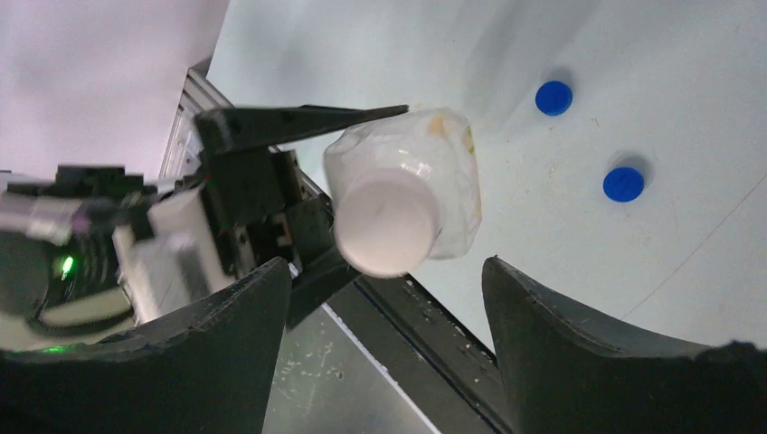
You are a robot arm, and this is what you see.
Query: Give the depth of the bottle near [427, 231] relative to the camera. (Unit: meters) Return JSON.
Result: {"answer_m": 0.146}
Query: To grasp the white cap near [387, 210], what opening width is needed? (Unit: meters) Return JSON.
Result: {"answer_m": 0.040}
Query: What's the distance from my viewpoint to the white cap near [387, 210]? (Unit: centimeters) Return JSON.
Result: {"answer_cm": 14.6}
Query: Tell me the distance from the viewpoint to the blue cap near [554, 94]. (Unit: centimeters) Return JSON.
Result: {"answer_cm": 34.6}
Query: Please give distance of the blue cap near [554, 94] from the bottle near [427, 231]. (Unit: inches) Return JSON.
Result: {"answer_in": 10.5}
